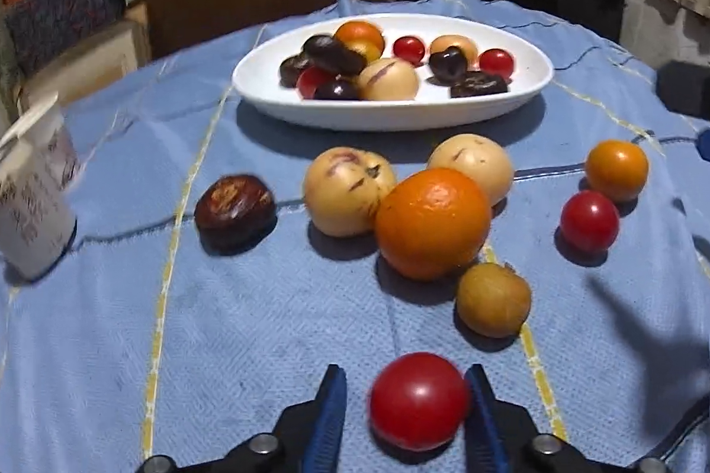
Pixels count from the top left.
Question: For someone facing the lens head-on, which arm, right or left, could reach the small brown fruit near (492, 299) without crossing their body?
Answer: left

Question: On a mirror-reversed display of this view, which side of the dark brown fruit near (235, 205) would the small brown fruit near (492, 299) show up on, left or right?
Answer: left

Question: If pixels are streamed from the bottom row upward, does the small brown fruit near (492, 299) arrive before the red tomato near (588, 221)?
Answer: yes

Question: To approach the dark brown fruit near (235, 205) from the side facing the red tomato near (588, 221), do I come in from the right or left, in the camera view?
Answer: right

